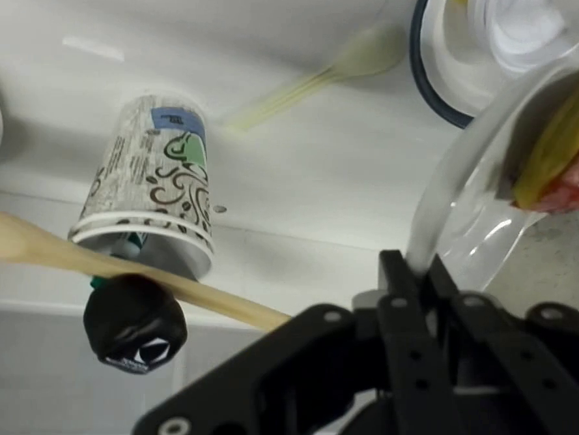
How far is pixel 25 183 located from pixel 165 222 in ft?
0.797

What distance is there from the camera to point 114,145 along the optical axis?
0.331m

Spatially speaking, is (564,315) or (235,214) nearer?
(564,315)

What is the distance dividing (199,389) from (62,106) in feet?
1.082

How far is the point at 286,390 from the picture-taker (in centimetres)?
10.0

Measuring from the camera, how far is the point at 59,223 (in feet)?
1.536

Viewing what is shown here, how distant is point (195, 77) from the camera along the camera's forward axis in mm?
343

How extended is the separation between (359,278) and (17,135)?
14.74 inches

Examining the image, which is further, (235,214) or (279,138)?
(235,214)

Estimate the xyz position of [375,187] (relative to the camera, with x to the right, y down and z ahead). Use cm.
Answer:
(8.5, -2.9, 46.4)

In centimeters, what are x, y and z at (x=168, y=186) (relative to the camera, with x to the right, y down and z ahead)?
(-7.2, -1.8, 29.4)

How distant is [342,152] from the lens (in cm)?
41.7

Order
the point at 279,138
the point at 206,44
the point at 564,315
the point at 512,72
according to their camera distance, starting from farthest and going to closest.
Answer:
the point at 279,138
the point at 206,44
the point at 512,72
the point at 564,315

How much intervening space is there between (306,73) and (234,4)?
70 mm

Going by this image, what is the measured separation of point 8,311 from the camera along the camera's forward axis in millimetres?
475

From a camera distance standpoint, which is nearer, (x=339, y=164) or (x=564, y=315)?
(x=564, y=315)

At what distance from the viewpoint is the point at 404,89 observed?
0.354 meters

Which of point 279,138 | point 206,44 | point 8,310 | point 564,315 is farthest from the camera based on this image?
point 8,310

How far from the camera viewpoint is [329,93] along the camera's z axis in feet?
1.172

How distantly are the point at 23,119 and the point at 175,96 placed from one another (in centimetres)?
11.9

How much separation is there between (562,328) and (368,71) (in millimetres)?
265

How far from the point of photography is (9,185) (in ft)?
1.477

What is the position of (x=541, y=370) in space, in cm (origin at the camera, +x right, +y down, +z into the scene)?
(4.9, 3.0, 8.9)
